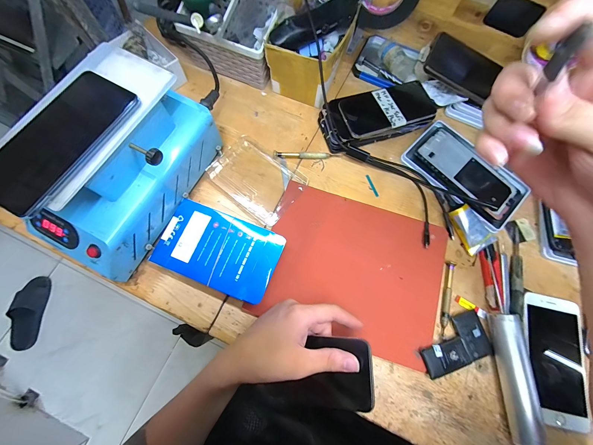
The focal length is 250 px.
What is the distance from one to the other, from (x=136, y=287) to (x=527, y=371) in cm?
51.0

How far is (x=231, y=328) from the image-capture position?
33.8cm

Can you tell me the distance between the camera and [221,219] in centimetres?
35.8

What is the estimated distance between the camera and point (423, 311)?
13.51 inches

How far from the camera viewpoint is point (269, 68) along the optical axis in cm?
41.0

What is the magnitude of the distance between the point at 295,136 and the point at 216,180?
148 millimetres

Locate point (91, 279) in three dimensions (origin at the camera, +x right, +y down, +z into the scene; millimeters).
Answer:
(-910, 254, 1125)

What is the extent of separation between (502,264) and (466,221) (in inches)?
3.08

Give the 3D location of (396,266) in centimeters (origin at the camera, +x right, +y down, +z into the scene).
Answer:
(14.2, 6.2, 35.8)

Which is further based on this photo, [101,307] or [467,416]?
[101,307]

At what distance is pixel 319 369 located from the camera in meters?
0.262

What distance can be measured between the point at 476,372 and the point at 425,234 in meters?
0.188

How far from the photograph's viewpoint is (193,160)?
1.150 feet

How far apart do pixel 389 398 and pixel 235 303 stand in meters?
0.231

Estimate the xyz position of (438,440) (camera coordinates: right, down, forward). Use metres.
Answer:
(0.173, 0.265, 0.309)

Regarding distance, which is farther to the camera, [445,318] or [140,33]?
[140,33]

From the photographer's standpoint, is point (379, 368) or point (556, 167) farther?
point (379, 368)

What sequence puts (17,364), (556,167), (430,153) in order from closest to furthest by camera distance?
(556,167) < (430,153) < (17,364)

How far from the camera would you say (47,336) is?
1016mm

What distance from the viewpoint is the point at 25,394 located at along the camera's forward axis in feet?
3.155

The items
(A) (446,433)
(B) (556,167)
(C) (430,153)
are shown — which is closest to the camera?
(B) (556,167)

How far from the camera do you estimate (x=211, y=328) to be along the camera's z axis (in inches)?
13.26

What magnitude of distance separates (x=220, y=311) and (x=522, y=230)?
1.525ft
